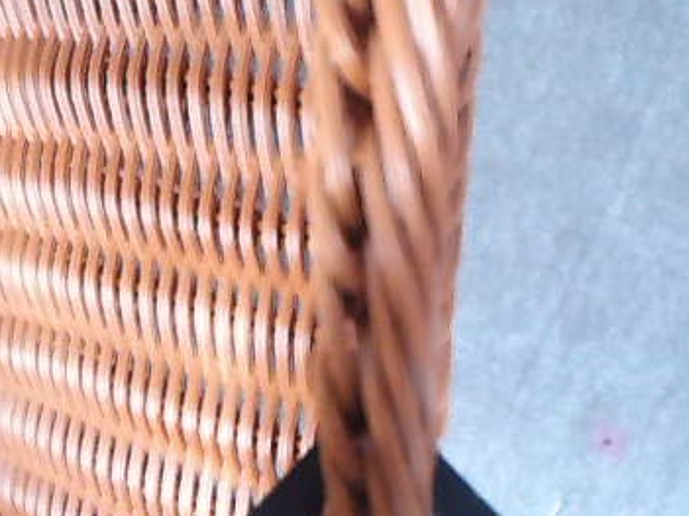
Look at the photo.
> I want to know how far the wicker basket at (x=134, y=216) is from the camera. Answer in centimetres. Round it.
The distance from the camera to the wicker basket at (x=134, y=216) is 20 centimetres.
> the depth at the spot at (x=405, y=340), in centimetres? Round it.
Seen from the camera, the spot at (x=405, y=340) lies at a depth of 10 centimetres.
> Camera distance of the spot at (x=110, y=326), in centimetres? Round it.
The camera sees the spot at (x=110, y=326) at a depth of 21 centimetres.
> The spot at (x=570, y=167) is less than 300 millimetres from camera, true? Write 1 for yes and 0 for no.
1
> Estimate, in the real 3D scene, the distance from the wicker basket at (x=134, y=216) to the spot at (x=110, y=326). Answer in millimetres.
The segment joining the wicker basket at (x=134, y=216) and the spot at (x=110, y=326) has a length of 28 millimetres.
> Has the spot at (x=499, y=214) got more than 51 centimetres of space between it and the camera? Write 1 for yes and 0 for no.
0
